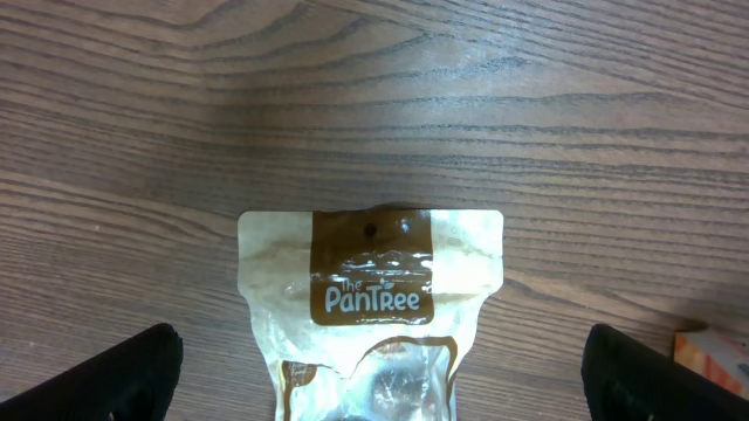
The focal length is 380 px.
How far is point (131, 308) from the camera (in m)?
0.24
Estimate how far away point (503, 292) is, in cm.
24.3
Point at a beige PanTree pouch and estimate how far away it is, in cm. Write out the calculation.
Pixel: (368, 282)
Edge pixels: (252, 315), (478, 315)
Span in the image = 478 - 252 = 226 px
Actual span: about 13.7 cm
Distance from the camera = focal length * actual span / span in the image = 380 * 13.7 / 226 = 23.0 cm
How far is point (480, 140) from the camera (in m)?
0.21
